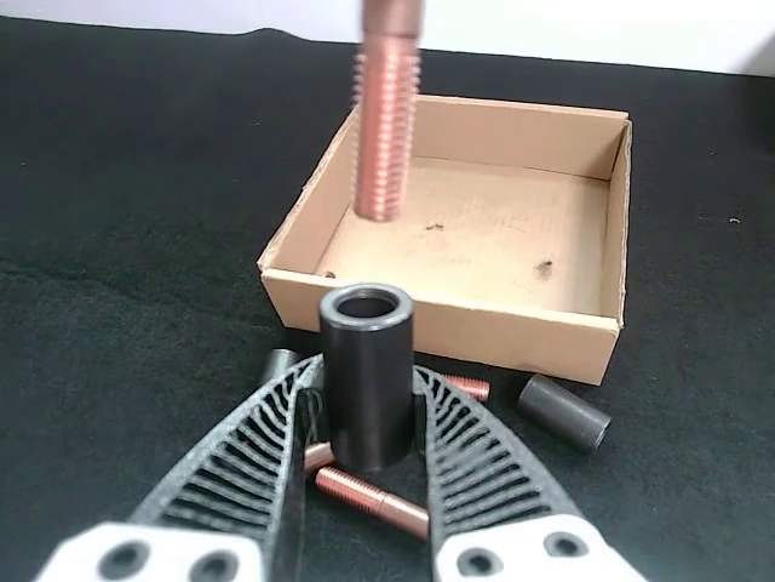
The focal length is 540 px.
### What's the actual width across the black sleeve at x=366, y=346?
approximately 1.9 cm

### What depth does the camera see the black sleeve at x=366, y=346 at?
approximately 11.2 cm

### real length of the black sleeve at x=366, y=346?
approximately 4.3 cm

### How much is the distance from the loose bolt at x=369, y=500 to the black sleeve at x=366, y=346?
approximately 13.7 cm

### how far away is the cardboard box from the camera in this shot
approximately 26.8 cm

